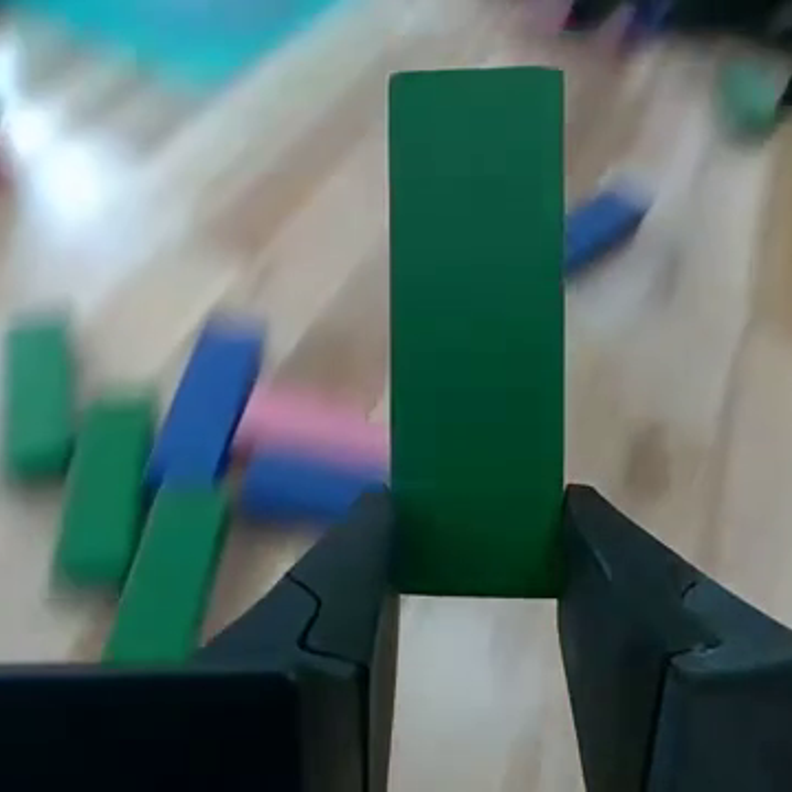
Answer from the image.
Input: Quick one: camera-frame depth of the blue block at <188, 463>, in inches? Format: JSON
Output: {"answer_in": 9.8}
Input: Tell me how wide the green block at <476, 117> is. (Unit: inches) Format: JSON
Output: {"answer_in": 1.0}
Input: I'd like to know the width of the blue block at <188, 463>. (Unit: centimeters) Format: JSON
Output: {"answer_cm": 2.6}
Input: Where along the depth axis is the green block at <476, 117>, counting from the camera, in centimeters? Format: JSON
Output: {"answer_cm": 10.1}
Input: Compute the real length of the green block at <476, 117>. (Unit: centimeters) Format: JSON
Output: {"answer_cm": 7.4}
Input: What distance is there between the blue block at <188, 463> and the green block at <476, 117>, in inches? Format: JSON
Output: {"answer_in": 7.2}
